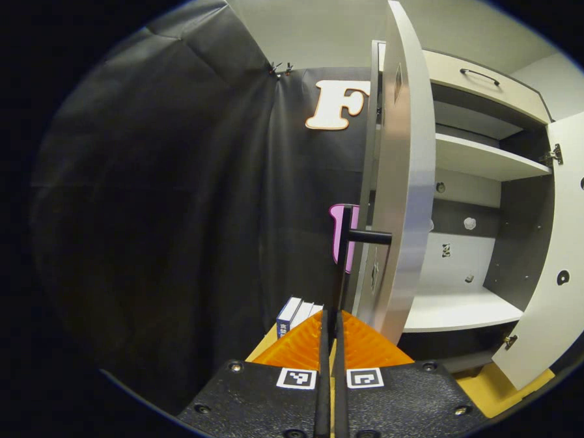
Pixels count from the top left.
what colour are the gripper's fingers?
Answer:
orange
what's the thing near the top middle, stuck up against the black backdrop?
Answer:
a letter f
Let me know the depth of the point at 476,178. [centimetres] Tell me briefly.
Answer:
Estimated at 14.4 centimetres.
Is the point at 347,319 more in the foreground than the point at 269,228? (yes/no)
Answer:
yes
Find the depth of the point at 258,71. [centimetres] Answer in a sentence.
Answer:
Its depth is about 21.7 centimetres.
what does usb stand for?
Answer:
universal serial bus
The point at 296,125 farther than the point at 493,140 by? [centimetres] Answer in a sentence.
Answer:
The gap is 12.5 centimetres.
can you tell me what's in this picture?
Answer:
a gripper with orange fingers is by the handle of an open door, with black sheeting and some letter shapes on the left and an open cabinet with shelves on the right.
